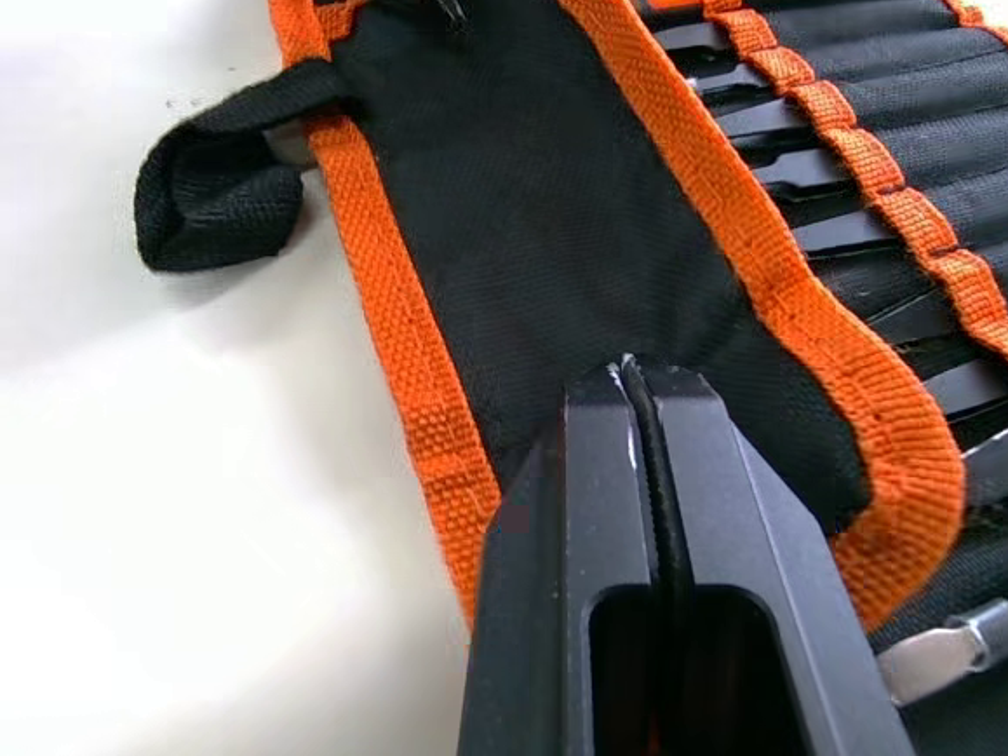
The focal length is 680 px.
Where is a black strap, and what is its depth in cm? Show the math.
Position in the image: (208, 201)
Edge pixels: (211, 108), (281, 248)
Size in the image = sqrt((281 - 211)**2 + (248 - 108)**2) = 157 px
Actual size ~ 2.8 cm
Distance from the camera = focal length * actual size / size in the image = 680 * 2.8 / 157 = 12.1 cm
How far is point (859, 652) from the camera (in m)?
0.05
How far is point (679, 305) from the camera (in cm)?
10.7
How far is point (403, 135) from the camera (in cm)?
13.0
